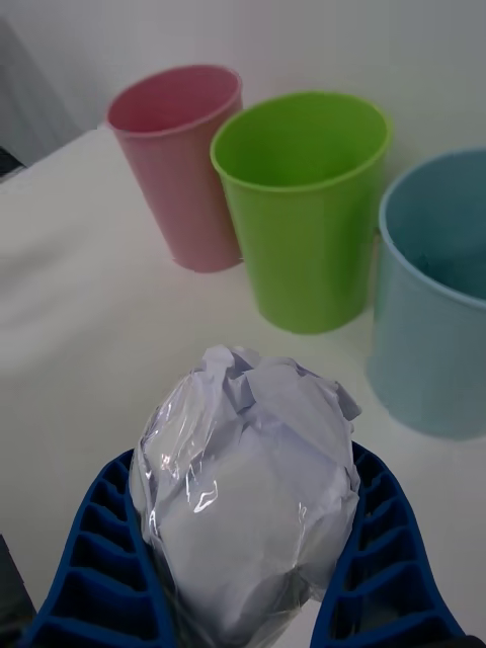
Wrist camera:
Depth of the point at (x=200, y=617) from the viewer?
9 cm
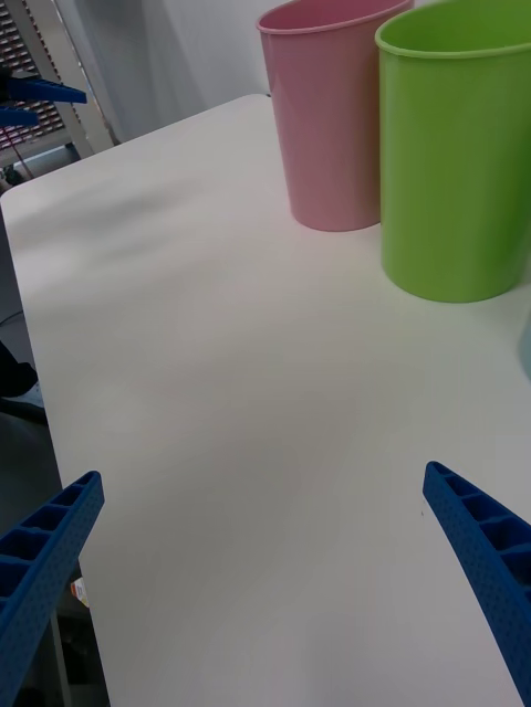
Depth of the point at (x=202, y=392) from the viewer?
42 cm
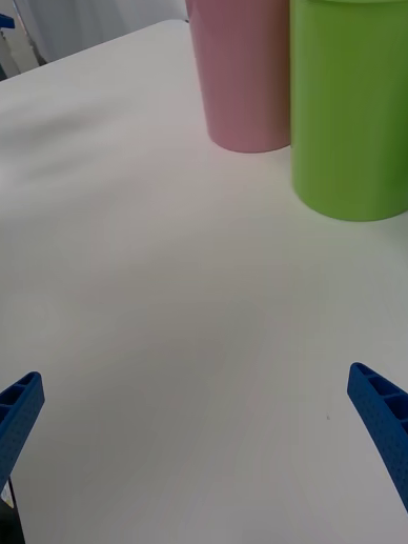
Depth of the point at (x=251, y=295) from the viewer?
41 cm
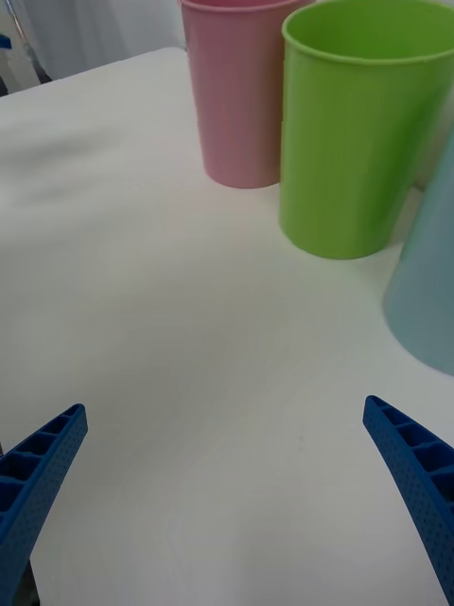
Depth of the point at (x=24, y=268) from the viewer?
48 cm
